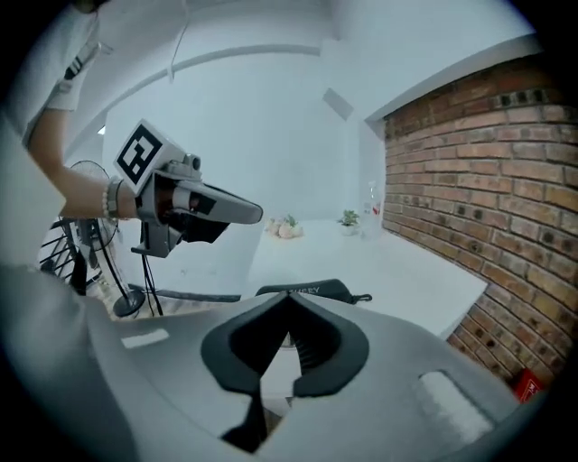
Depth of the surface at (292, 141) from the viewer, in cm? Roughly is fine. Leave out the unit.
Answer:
81
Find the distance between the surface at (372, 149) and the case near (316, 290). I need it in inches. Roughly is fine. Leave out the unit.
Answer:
36
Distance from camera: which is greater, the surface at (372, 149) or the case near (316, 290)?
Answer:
surface at (372, 149)
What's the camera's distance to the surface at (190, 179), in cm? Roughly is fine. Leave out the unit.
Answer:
14
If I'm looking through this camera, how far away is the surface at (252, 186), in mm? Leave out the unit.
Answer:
867
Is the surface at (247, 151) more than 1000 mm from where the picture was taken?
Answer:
no
